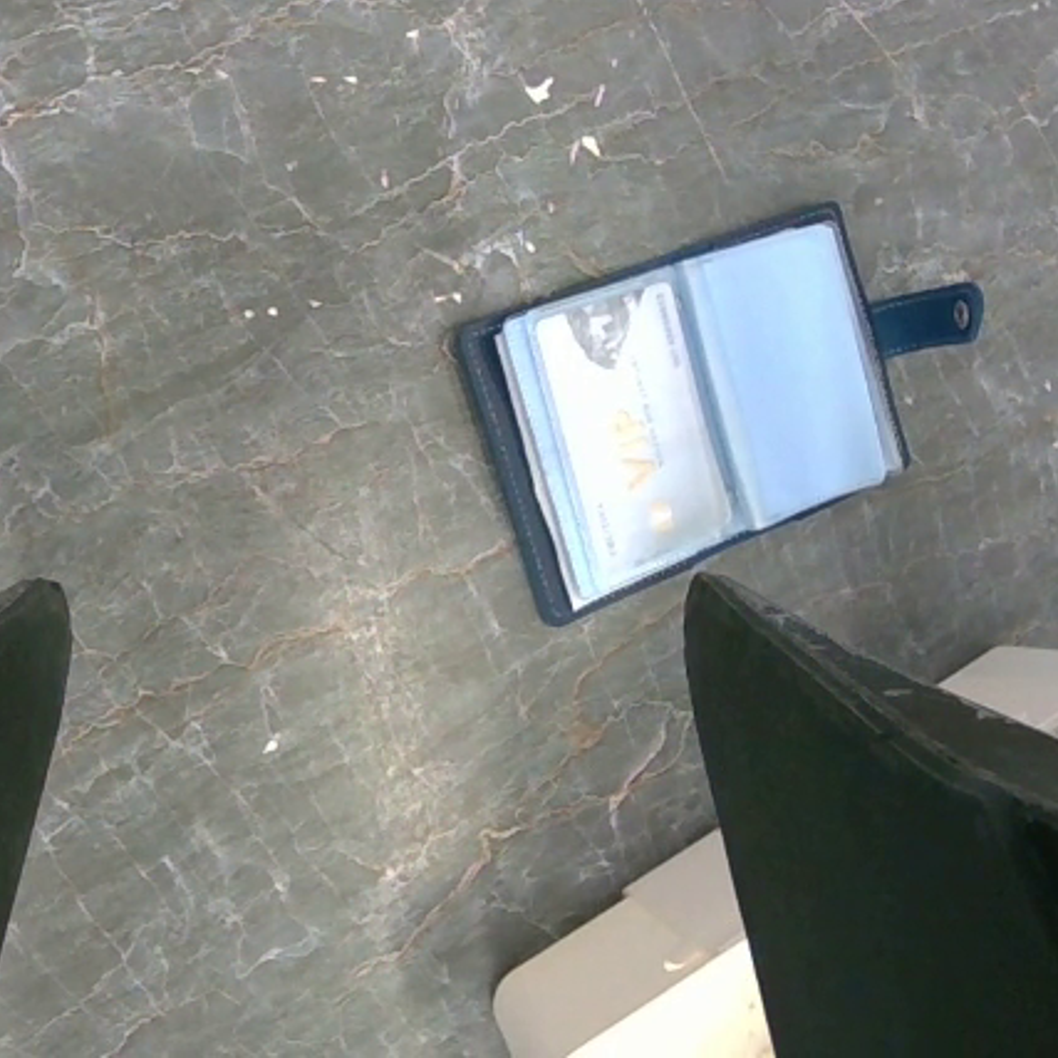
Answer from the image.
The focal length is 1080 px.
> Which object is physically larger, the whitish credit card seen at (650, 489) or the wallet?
the wallet
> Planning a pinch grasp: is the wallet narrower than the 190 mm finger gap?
yes
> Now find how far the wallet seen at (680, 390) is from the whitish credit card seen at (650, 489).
~35 mm
